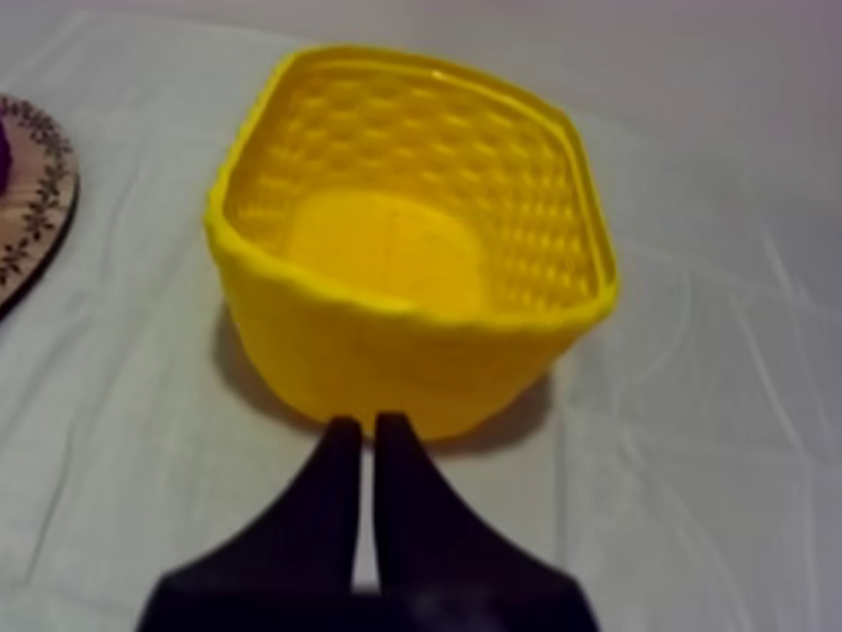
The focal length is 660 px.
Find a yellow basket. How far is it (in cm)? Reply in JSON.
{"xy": [412, 251], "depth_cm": 41.7}
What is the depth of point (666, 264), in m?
0.476
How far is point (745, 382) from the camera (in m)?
0.408
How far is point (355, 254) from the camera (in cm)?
40.2
